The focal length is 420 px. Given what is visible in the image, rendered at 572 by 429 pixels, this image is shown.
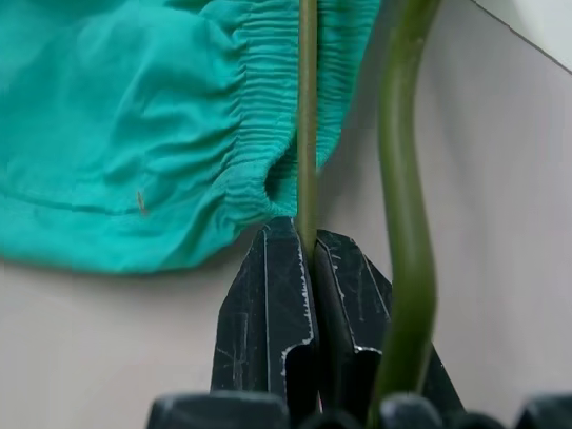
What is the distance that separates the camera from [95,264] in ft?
0.504

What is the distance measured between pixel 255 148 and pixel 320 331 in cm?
6.4

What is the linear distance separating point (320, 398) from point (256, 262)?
2.5 cm

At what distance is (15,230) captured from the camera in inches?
6.66

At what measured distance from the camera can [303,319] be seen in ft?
0.203

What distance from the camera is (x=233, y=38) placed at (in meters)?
0.127

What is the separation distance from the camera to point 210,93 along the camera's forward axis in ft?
0.439

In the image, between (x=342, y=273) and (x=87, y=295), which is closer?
(x=342, y=273)

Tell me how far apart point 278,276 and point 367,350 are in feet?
0.061

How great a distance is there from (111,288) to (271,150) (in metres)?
0.087

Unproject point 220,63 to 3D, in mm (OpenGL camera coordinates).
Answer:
(-21, 48, -132)

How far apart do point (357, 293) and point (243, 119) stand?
0.238 feet

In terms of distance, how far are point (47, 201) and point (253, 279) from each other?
0.137 m

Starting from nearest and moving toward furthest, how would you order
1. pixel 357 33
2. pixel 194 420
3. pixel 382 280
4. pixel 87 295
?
pixel 194 420 → pixel 382 280 → pixel 357 33 → pixel 87 295

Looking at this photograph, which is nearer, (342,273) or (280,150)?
(342,273)

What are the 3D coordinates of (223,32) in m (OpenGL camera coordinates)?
(-0.020, 0.058, -0.131)

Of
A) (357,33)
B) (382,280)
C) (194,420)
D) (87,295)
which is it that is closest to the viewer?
(194,420)

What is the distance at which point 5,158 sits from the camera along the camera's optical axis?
0.183 meters

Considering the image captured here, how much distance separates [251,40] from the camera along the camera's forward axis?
123 mm

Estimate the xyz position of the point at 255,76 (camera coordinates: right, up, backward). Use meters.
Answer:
(-0.009, 0.041, -0.123)

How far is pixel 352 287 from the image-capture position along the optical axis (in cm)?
6.8

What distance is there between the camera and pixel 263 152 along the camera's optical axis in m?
0.118

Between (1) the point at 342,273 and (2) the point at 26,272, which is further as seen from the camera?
(2) the point at 26,272
